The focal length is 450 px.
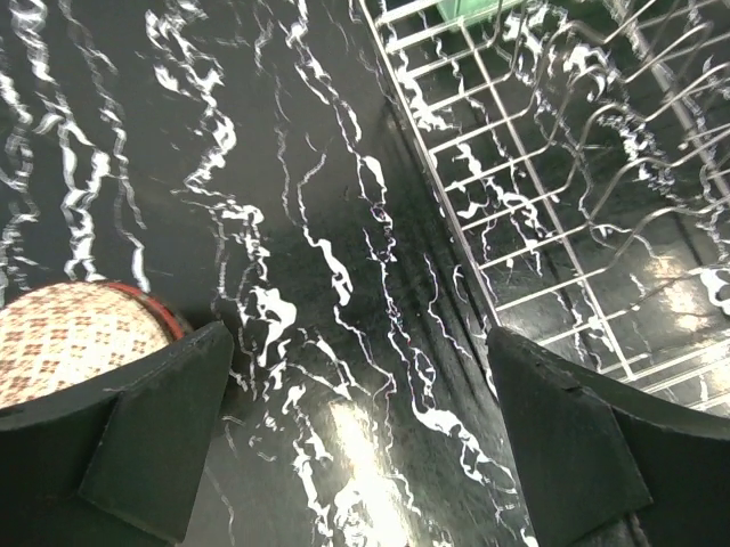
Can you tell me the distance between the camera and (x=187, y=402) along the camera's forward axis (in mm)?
110

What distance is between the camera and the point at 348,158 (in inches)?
13.53

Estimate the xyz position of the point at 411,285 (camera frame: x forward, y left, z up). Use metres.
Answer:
(0.324, -0.032, -0.006)

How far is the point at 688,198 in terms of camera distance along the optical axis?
316mm

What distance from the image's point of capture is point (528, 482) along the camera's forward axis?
0.383ft

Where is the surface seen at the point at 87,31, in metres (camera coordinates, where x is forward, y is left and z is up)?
(0.384, 0.244, 0.216)

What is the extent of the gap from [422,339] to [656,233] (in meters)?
0.183

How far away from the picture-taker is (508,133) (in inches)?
13.22

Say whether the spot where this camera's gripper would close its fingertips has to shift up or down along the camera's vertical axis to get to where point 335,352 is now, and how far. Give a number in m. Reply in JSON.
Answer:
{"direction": "down", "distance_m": 0.035}

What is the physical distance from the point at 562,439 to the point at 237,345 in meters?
0.268

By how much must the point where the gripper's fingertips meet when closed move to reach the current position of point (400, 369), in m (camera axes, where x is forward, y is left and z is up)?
(0.165, -0.026, -0.046)

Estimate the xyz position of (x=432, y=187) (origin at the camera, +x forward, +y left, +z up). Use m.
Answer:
(0.334, -0.050, 0.068)

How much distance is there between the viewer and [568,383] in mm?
97

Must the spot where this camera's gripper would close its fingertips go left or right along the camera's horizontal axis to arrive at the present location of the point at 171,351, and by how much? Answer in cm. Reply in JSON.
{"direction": "left", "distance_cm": 4.7}

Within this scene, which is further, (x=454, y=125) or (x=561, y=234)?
(x=454, y=125)

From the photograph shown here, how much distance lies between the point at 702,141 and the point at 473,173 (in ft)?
0.548

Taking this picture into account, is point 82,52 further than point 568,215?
Yes

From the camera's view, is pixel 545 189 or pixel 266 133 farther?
pixel 266 133

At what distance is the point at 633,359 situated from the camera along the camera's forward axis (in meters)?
0.302

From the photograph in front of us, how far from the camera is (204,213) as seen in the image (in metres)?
0.346

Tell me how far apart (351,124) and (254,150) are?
0.261 feet

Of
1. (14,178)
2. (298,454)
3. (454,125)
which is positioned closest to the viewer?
(298,454)

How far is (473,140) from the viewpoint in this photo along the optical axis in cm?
33.7

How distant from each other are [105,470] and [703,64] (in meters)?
0.438

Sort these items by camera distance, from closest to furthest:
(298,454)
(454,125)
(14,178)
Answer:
(298,454) → (454,125) → (14,178)

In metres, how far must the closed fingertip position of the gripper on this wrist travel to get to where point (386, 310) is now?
0.174

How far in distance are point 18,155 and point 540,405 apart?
44.5cm
